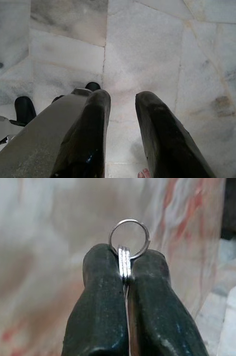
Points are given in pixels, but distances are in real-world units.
The vector from point (212, 308) to point (31, 317) has a length of 0.91 meters.
Between point (193, 179) and point (31, 317), the lens is nearest to point (31, 317).
The image puts point (151, 210) at a depth of 0.31 meters.
Point (61, 280) sits 0.22 meters from the camera.
Measured from the camera, point (227, 282) is 1.06 meters away.
Weighing point (33, 305) against point (212, 308) for camera distance, the nearer is point (33, 305).
Measured point to point, point (33, 305) and point (227, 282) are 1.03 meters apart.
